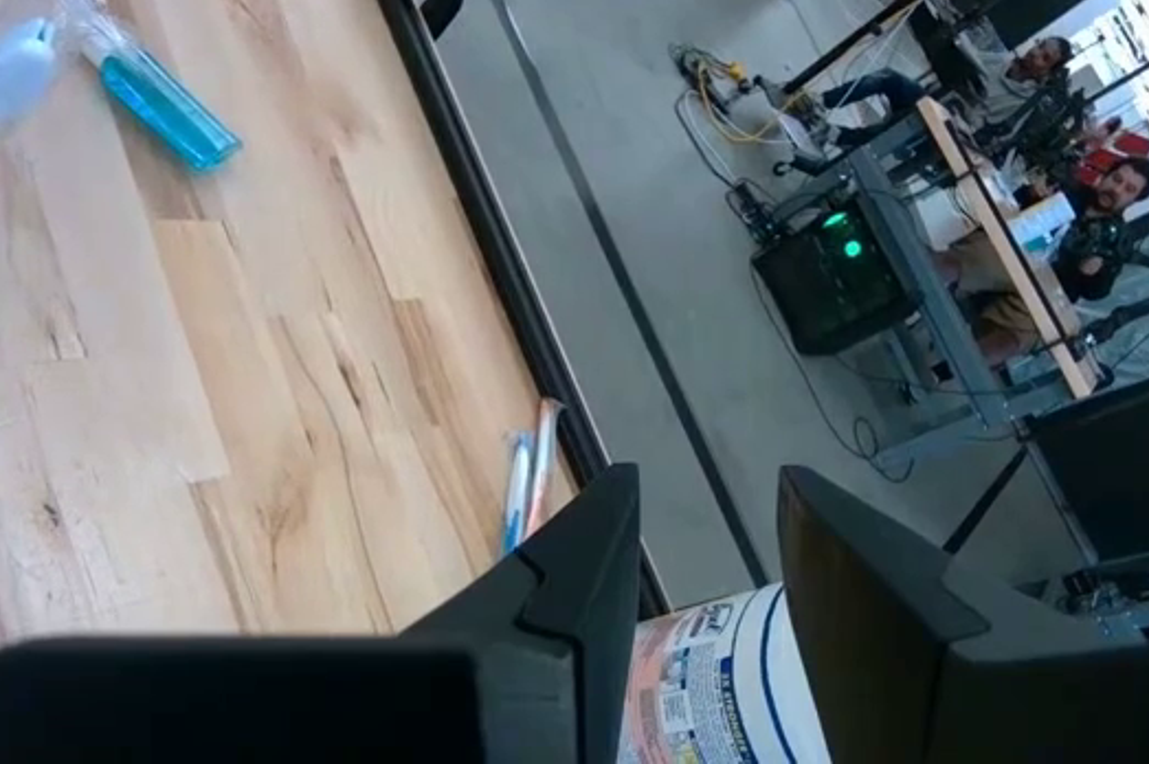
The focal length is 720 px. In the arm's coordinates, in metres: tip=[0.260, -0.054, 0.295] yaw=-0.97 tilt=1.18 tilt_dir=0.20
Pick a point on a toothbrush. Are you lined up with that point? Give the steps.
Toothbrush: at (14, 64)
Going straight down, the gripper lands at: (133, 756)
Offset right in the image ≈ -0.127 m
Offset up in the image ≈ 0.129 m
Image right, in the arm's axes = (cos(yaw), sin(yaw)) = (cos(-0.97), sin(-0.97)) = (0.565, -0.825)
Image up, in the arm's axes = (-sin(yaw), cos(yaw)) = (0.825, 0.565)
Move = offset right × image right + offset up × image up = -0.127 × (0.565, -0.825) + 0.129 × (0.825, 0.565) = (0.035, 0.178) m
Goal = tip + move = (0.260, -0.054) + (0.035, 0.178) = (0.295, 0.124) m
Length of the move = √(0.035² + 0.178²) = 0.181 m
Lined up (within 0.02 m)? 0.181 ≥ 0.02, so no
